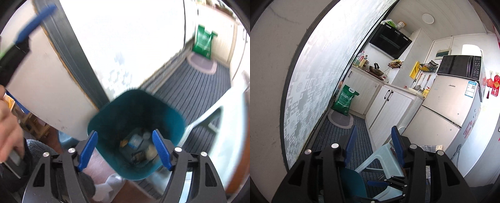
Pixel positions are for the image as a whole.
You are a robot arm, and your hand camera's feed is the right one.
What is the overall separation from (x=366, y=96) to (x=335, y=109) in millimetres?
525

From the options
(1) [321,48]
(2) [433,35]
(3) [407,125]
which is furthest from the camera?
(2) [433,35]

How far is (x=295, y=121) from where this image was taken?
0.216 m

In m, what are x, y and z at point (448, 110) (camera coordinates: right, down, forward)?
(0.451, 0.041, 0.456)

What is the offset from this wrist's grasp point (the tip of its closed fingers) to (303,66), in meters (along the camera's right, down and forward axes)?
(-0.147, -0.111, 0.017)

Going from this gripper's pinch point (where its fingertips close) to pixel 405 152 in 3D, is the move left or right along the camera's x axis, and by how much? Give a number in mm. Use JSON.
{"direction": "right", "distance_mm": 28}

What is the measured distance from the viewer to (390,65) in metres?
1.756

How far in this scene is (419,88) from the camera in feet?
4.697

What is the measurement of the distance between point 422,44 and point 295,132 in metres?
2.104

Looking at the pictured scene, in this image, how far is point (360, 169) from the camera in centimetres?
40.6

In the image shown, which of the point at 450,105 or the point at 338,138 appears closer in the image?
the point at 450,105

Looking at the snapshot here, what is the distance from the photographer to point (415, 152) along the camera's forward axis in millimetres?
68

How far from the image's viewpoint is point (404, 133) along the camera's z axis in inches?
29.09

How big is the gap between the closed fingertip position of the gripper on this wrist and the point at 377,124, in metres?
0.987

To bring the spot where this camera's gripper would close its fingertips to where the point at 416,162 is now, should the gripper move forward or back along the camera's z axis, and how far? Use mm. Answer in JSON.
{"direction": "back", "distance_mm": 72}

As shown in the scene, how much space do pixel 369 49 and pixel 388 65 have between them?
0.499m

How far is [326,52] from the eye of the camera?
0.234 metres

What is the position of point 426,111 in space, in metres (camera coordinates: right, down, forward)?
(0.380, 0.055, 0.629)

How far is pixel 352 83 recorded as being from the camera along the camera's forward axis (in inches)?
55.65

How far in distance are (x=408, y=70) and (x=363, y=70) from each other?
30.49 inches

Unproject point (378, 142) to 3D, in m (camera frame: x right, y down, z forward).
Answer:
(0.048, 0.386, 0.905)

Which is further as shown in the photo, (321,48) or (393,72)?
(393,72)

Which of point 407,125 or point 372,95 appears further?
point 372,95

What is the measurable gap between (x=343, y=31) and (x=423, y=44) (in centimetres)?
183.4

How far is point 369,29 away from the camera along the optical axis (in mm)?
711

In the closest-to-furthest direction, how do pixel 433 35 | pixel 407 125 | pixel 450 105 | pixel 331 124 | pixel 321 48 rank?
pixel 321 48 → pixel 450 105 → pixel 407 125 → pixel 331 124 → pixel 433 35

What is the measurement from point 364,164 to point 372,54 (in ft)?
6.113
